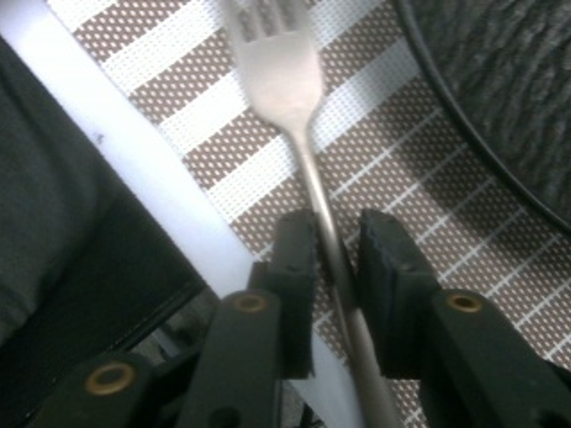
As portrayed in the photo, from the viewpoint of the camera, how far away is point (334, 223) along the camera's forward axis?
101 mm

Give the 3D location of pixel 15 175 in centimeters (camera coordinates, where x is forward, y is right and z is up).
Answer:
(21.1, -14.4, 2.0)

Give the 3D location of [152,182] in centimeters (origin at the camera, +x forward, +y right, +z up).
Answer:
(11.0, -3.7, 0.9)

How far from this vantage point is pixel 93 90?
10.9 centimetres

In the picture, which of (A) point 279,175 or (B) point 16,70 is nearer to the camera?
(A) point 279,175

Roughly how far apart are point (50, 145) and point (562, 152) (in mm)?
232

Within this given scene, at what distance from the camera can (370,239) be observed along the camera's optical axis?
0.270 ft

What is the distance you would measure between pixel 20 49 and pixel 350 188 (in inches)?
3.88

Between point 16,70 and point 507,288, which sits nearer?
point 507,288

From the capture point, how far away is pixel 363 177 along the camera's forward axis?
0.111 m

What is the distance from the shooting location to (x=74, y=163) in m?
0.223

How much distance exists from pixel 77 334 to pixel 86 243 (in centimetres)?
5.7

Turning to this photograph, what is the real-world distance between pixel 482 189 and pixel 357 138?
4.0cm

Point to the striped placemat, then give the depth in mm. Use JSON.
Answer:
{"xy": [218, 125], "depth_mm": 110}

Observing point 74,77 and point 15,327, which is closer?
point 74,77

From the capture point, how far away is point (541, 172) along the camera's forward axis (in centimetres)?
9.1

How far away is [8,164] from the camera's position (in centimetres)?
20.9

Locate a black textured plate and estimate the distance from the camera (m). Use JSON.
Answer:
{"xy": [568, 107], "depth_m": 0.097}

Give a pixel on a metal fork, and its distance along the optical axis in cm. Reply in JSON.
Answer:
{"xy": [281, 61], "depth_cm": 10.8}

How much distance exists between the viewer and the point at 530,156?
9.1cm
